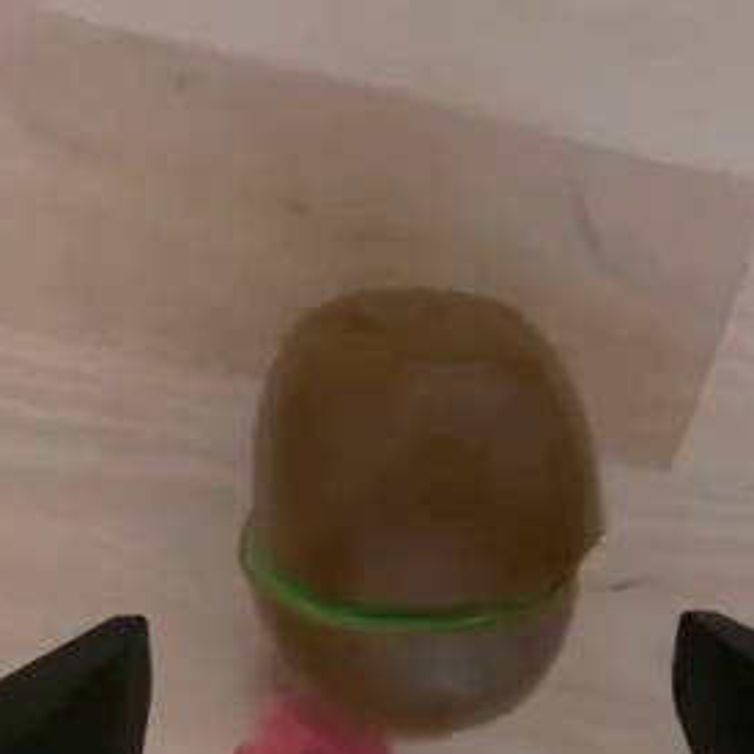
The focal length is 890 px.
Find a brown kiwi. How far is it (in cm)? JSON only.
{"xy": [415, 508], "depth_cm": 11.0}
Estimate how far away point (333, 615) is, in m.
0.117
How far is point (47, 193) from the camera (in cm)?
13.8
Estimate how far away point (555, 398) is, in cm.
11.4
